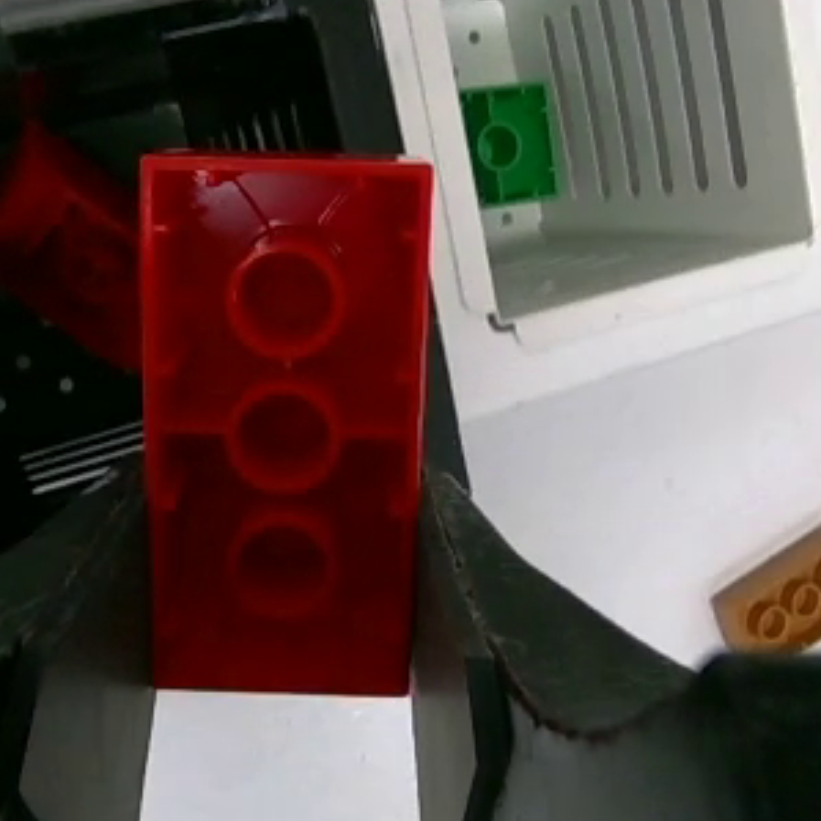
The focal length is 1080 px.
Operator: Shove the green brick near 509,122 away from the red lego near 284,262: does it go left or right in this picture?
Robot: right
Operator: With a gradient filter shading the lower part of the frame, which of the green brick near 509,122 or the red lego near 284,262 receives heavier shading?
Robot: the red lego
Operator: If the image is cropped to the columns between its right edge and the green brick near 509,122's center, is the red lego near 284,262's center inside the crop?
Robot: no
Operator: To get the red lego near 284,262 sharp after focusing on the green brick near 509,122, would the focus have to move closer in?
Robot: yes
Operator: By the rule that equal-sized things look smaller with distance, which of two equal-sized objects at these positions would seem largest, the green brick near 509,122 or the red lego near 284,262?
Robot: the red lego
